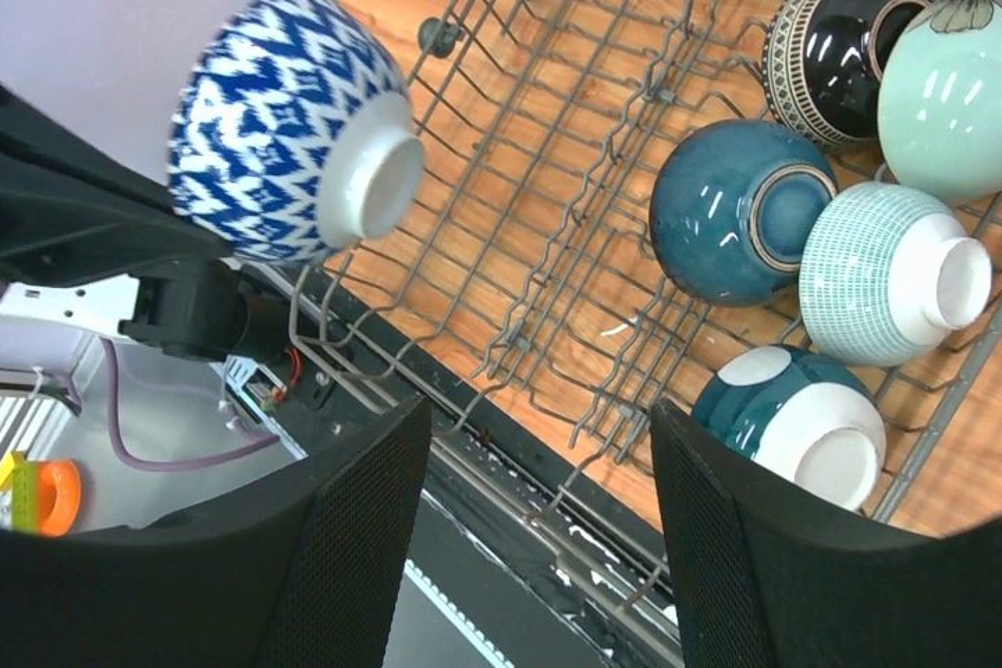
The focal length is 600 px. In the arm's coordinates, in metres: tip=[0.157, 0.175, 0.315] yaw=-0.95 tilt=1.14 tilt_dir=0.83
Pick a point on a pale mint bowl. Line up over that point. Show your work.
Pale mint bowl: pixel (991, 86)
Spot straight below the gripper: (729, 447)
Error right in the image ≈ 0.158 m
Error up in the image ≈ 0.176 m
Image right, in the arm's axes = (cos(yaw), sin(yaw)) = (cos(-0.95), sin(-0.95)) = (0.582, -0.813)
Image up, in the arm's axes = (-sin(yaw), cos(yaw)) = (0.813, 0.582)
Move = error right * image right + error up * image up = 0.158 * (0.582, -0.813) + 0.176 * (0.813, 0.582) = (0.235, -0.026) m
New position = tip + move = (0.157, 0.175) + (0.235, -0.026) = (0.392, 0.149) m
Length of the move = sqrt(0.235^2 + (-0.026)^2) = 0.236 m
Lined up to begin with (within 0.02 m)? 0.236 >= 0.02, so no
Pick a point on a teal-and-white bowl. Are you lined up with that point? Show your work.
Teal-and-white bowl: pixel (898, 272)
Spot straight below the gripper: (729, 447)
Error right in the image ≈ 0.106 m
Error up in the image ≈ 0.085 m
Image right, in the arm's axes = (cos(yaw), sin(yaw)) = (cos(-0.95), sin(-0.95)) = (0.582, -0.813)
Image up, in the arm's axes = (-sin(yaw), cos(yaw)) = (0.813, 0.582)
Move = error right * image right + error up * image up = 0.106 * (0.582, -0.813) + 0.085 * (0.813, 0.582) = (0.131, -0.037) m
New position = tip + move = (0.157, 0.175) + (0.131, -0.037) = (0.288, 0.138) m
Length of the move = sqrt(0.131^2 + (-0.037)^2) = 0.136 m
Lined up (within 0.02 m)? 0.136 >= 0.02, so no
